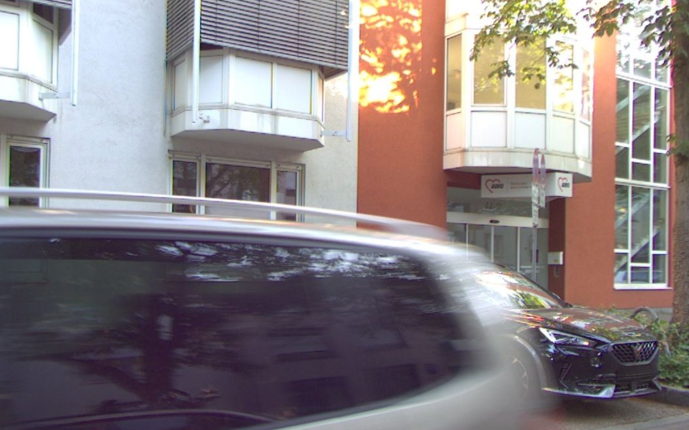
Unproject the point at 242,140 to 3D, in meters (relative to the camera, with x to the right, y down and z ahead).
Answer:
(-1.85, -1.30, 11.51)

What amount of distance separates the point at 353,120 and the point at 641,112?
11269mm

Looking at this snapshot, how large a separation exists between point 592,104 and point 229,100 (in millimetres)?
11721

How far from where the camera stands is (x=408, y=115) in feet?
47.2

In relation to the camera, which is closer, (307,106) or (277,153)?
(307,106)

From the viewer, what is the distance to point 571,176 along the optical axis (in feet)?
56.0

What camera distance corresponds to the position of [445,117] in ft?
48.3

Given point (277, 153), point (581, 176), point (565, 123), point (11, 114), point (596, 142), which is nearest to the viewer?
point (11, 114)

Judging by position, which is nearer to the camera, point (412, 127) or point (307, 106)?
point (307, 106)

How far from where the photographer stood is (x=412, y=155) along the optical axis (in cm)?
1435

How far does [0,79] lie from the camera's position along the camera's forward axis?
807 centimetres

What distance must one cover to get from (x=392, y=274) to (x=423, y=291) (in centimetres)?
17

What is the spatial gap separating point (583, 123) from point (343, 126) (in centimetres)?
735

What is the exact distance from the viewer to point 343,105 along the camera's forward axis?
37.0ft

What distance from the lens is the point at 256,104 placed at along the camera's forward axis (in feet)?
34.2

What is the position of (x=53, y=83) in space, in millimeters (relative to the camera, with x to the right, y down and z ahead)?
(-4501, -1958, 9583)

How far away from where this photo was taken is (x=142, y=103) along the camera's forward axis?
34.3 ft

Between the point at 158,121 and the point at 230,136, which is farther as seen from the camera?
the point at 230,136

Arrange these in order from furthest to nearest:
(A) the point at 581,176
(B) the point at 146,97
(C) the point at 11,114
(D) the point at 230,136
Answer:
(A) the point at 581,176
(D) the point at 230,136
(B) the point at 146,97
(C) the point at 11,114

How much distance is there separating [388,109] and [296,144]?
9.08ft

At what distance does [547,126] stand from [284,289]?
13887 millimetres

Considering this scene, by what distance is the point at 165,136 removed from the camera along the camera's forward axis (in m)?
10.7

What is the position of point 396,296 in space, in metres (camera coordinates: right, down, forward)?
(0.16, 0.25, 2.03)
